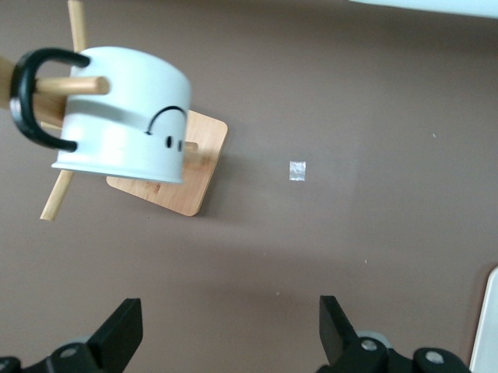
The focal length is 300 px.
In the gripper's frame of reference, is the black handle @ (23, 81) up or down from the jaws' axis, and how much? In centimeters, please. Up 12.3cm.
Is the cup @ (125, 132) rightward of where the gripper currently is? No.
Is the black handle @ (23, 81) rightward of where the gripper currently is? No.
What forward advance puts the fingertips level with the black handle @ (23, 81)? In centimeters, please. 1.6cm.
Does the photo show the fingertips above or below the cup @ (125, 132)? Below.
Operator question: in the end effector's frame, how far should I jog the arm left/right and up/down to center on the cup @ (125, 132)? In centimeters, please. Left 7.4cm, then up 9.7cm.
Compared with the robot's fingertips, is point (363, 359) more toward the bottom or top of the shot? Bottom.
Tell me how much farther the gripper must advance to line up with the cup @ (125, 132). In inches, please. 1.8in.
